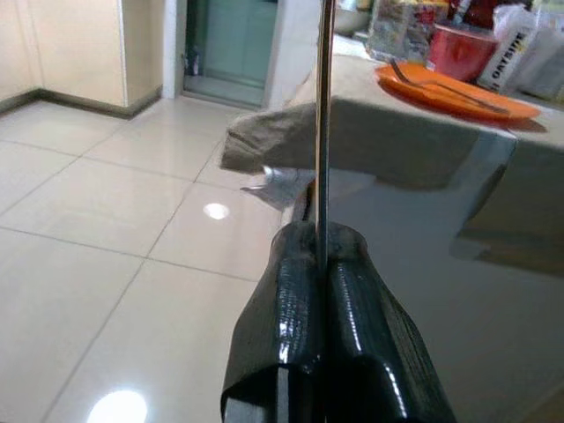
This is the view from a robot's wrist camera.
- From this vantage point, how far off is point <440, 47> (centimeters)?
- Approximately 67.4 centimeters.
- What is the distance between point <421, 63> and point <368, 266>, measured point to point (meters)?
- About 0.785 meters, straight-line.
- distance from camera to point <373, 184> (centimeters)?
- 45.0 centimeters.
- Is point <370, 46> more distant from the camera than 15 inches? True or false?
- True.
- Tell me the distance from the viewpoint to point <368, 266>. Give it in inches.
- I'd estimate 2.9 inches.
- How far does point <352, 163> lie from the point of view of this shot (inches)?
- 16.9 inches or so.
